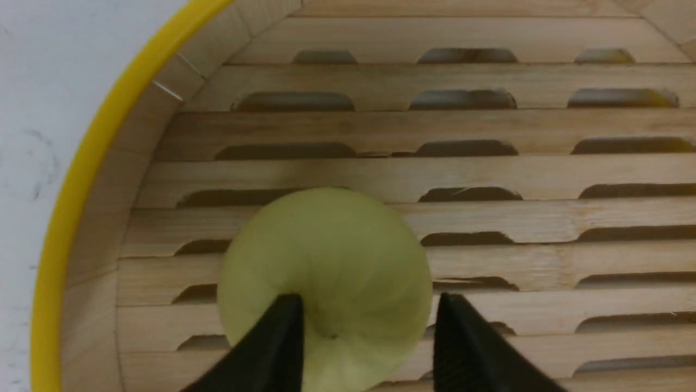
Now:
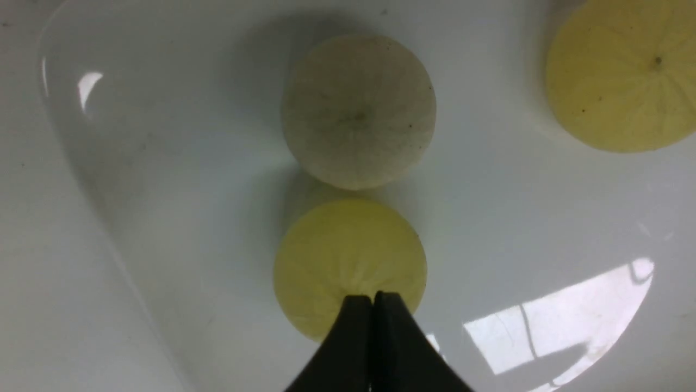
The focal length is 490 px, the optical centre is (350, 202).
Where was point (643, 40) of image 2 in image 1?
out of view
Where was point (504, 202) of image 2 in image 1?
out of view
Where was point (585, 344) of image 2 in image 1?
out of view
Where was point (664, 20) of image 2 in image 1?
out of view
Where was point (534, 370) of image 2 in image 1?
out of view
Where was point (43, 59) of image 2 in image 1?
out of view
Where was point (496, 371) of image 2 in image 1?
out of view
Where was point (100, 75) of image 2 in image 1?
out of view
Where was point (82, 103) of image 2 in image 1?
out of view
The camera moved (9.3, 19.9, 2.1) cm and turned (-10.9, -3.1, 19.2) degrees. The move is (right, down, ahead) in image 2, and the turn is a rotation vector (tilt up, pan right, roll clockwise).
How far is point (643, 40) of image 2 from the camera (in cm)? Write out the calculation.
Match in image 1: out of view, so can't triangulate
Depth by eye ~ 14.6 cm
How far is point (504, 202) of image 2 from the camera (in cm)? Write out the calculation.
Match in image 1: out of view, so can't triangulate
Depth by eye ~ 19.4 cm
